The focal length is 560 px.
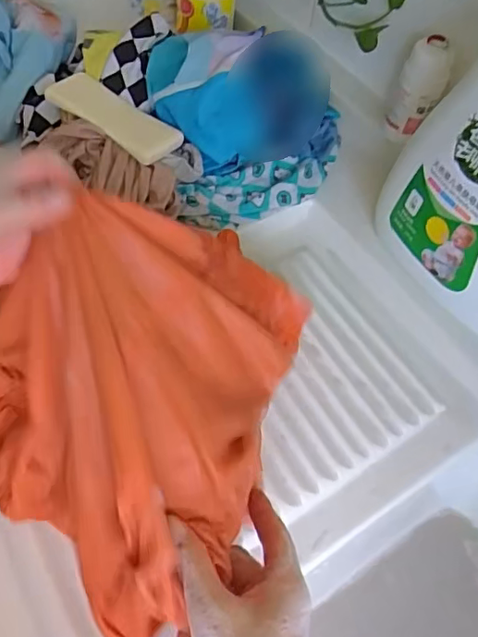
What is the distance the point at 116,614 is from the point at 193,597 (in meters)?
0.060

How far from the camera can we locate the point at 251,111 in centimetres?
49.8

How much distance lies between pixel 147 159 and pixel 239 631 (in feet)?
1.206

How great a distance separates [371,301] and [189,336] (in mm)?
248

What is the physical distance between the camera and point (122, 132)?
1.632 feet

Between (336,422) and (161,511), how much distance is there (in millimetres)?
199

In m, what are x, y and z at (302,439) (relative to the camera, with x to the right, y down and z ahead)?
(0.048, 0.092, 0.431)

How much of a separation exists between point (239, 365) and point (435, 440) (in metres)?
0.203

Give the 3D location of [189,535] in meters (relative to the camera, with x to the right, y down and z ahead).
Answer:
(-0.026, 0.114, 0.298)

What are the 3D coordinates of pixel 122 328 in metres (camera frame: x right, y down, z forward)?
(-0.067, 0.006, 0.321)

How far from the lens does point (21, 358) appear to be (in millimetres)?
357

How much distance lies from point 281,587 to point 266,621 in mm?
22

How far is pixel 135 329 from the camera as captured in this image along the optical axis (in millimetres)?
323

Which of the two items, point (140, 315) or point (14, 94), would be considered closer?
point (140, 315)

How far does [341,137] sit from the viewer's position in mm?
600

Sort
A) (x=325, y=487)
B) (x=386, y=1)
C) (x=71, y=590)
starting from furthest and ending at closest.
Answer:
(x=386, y=1), (x=325, y=487), (x=71, y=590)

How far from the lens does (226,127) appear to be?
0.505 m

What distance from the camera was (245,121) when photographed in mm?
502

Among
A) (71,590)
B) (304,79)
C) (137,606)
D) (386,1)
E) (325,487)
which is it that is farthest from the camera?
(386,1)

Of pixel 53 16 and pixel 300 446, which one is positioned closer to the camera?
pixel 300 446

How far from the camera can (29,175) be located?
30.5 cm

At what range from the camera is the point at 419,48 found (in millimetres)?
504

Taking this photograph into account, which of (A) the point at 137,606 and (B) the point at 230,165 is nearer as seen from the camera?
(A) the point at 137,606
